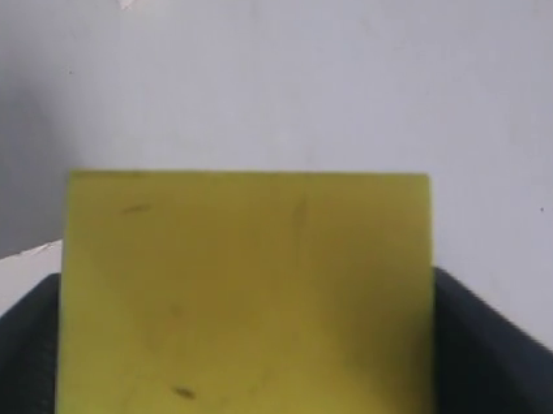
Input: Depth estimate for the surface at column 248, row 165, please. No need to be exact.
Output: It's 37 centimeters away.
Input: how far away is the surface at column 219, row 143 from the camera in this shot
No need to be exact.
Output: Looks like 37 centimeters.
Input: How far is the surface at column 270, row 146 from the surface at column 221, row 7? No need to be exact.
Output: About 9 centimeters.
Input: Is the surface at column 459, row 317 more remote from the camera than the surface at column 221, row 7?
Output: no
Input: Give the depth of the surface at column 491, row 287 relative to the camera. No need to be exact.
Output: Estimated at 38 centimeters.
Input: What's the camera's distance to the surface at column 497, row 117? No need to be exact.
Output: Estimated at 40 centimeters.
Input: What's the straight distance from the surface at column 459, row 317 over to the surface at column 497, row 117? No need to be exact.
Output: I'd say 33 centimeters.
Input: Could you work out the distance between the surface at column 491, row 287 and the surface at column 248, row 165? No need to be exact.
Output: That's roughly 15 centimeters.
